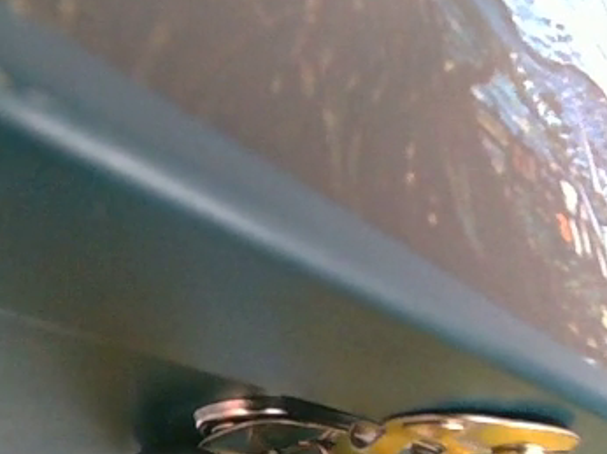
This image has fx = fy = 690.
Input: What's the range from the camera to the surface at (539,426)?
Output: 7.0 cm
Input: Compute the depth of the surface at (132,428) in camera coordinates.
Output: 8.2 cm
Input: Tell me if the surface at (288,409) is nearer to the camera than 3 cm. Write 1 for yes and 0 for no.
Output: 0
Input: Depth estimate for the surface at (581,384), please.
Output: 6.6 cm
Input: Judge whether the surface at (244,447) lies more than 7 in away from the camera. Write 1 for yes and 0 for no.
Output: 0
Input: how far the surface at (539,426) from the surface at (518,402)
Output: 0.7 cm
